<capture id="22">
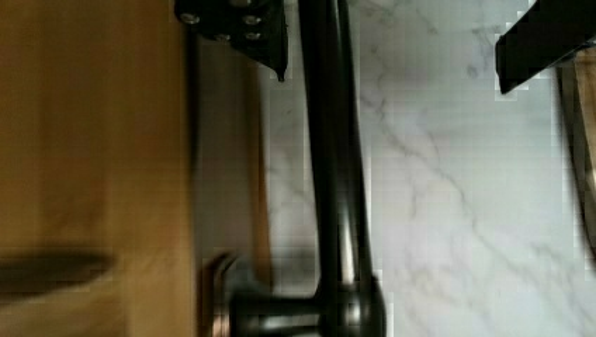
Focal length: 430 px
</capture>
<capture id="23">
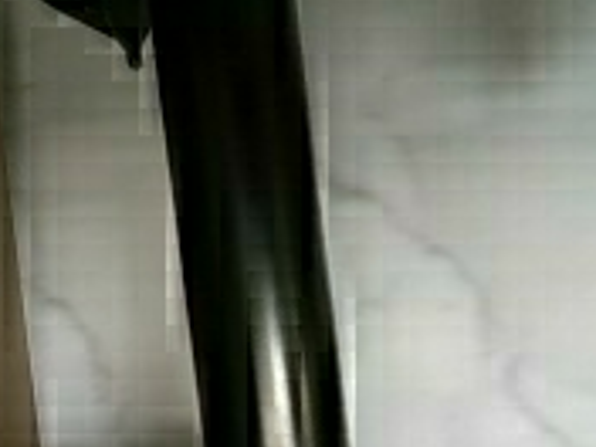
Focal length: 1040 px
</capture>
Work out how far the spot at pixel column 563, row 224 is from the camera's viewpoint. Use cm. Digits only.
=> 22.7
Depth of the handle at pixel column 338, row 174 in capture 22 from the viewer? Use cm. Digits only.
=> 17.3
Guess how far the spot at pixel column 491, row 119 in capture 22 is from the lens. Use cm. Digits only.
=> 24.8
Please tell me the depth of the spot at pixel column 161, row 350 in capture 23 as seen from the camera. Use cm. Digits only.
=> 22.6
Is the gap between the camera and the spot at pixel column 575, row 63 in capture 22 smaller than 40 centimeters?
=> yes
